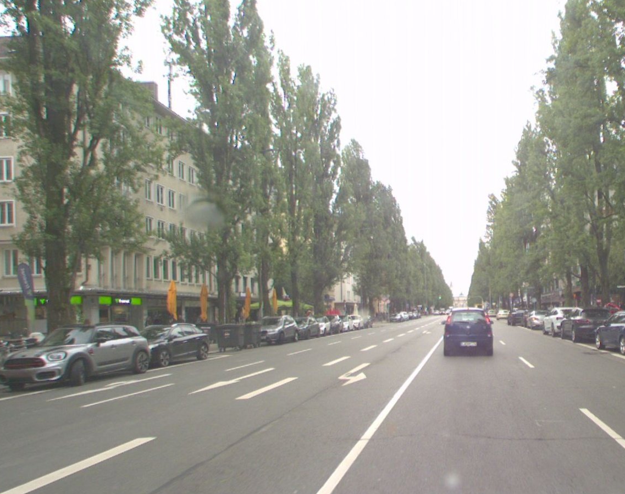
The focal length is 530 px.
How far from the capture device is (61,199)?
83.0 feet

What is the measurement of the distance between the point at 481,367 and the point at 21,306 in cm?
3386

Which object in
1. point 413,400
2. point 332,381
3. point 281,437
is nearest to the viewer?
point 281,437

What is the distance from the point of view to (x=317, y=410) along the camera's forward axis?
8.35m

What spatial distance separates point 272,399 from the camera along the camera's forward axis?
9785 millimetres

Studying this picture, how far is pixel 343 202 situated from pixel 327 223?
300 cm

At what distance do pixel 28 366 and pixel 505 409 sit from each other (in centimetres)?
1239

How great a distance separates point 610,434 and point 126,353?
1478 cm

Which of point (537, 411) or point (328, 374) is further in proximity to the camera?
point (328, 374)

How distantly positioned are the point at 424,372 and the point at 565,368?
145 inches

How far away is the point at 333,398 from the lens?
9.22 metres

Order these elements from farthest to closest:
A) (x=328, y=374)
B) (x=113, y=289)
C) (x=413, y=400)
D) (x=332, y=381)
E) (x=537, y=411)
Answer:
(x=113, y=289) → (x=328, y=374) → (x=332, y=381) → (x=413, y=400) → (x=537, y=411)

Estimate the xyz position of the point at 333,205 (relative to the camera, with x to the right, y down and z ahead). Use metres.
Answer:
(2.85, -4.32, 59.40)

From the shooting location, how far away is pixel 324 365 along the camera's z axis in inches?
626

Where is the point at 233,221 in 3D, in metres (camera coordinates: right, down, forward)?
(-4.71, -1.54, 38.65)

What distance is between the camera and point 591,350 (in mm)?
16857

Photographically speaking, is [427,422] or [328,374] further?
[328,374]

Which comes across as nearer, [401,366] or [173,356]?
[401,366]

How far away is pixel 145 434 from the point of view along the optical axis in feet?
25.1

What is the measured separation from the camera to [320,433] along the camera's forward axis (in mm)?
6651

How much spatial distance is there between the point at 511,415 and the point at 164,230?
42.5m

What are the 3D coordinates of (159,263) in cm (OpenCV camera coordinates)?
(-1102, 144, 4596)

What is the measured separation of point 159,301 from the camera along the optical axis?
147 ft
